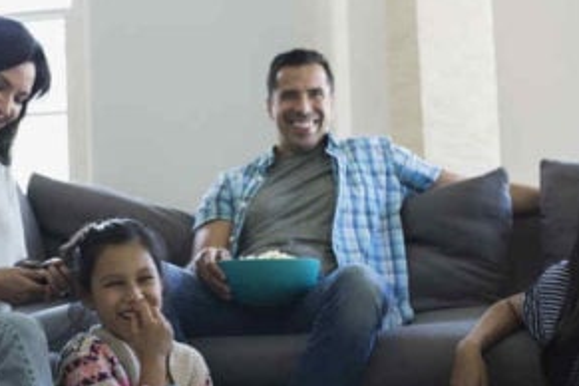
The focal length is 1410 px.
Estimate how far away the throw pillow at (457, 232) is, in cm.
341.4
